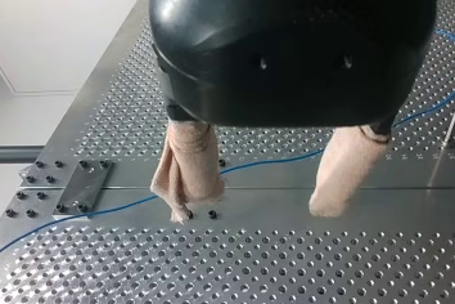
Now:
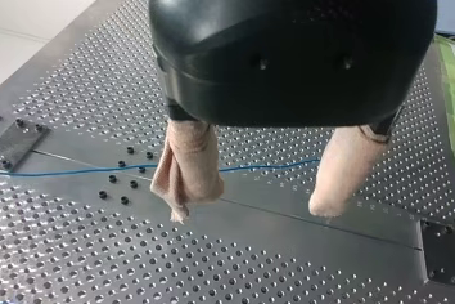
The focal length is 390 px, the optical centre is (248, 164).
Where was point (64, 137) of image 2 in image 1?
[131, 166]
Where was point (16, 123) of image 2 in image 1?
[79, 165]
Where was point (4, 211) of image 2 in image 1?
[95, 257]
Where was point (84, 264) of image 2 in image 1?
[193, 292]
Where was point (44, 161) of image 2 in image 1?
[118, 195]
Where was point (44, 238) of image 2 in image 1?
[143, 274]
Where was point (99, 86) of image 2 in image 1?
[149, 109]
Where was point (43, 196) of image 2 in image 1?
[129, 231]
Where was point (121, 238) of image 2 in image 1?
[222, 255]
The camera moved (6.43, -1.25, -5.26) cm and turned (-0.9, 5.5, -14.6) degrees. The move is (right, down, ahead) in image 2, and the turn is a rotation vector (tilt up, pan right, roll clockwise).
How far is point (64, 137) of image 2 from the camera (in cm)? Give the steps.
In image 1: (131, 166)
Lens distortion: small
Corrected for the turn = (131, 166) rotated by (0.9, -5.5, 14.6) degrees = (93, 124)
Shift in x = 93 − 64 = 29 px
Pixels from centre = 93 − 248 = -155 px
Depth = (focal length × move right − pixels from centre × move ahead) / shift = (390 × 6.43 − (-155) × (-5.26)) / 29 = (2507.7 − 815.3) / 29 = 1692.4 / 29 = 58.4 cm
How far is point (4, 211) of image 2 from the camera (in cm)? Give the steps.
In image 1: (95, 257)
Lens distortion: small
Corrected for the turn = (95, 257) rotated by (0.9, -5.5, 14.6) degrees = (32, 207)
Shift in x = 32 − 4 = 28 px
Pixels from centre = 32 − 248 = -216 px
Depth = (focal length × move right − pixels from centre × move ahead) / shift = (390 × 6.43 − (-216) × (-5.26)) / 28 = (2507.7 − 1136.16) / 28 = 1371.54 / 28 = 49.0 cm
